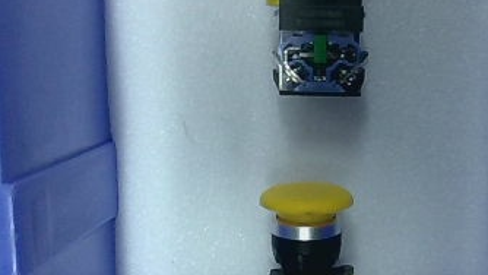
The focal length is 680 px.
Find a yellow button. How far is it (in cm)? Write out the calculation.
Pixel: (303, 202)
Opposite edges: (260, 204), (351, 204)
Size in the image = 351 - 260 = 91 px
Physical size: about 4.0 cm
Depth = focal length * physical size / size in the image = 680 * 4.0 / 91 = 29.9 cm
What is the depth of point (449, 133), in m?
0.309
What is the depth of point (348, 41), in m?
0.271
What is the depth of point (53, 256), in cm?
23.6
